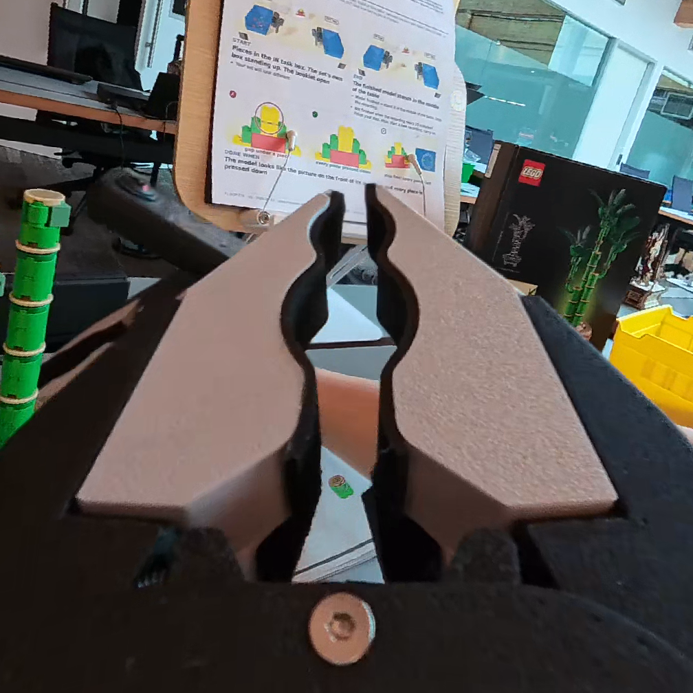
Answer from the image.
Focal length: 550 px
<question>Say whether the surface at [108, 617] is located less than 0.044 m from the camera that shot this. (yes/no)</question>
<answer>No.</answer>
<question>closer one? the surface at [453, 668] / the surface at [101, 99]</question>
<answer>The surface at [453, 668].</answer>
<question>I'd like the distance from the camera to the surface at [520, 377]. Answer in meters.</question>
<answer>0.082 m.</answer>
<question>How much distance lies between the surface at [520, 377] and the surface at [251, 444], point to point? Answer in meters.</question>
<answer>0.039 m.</answer>
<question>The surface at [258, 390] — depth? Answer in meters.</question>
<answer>0.081 m.</answer>
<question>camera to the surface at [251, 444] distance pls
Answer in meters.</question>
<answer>0.075 m.</answer>
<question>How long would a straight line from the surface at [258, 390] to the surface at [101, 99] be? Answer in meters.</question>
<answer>1.827 m.</answer>
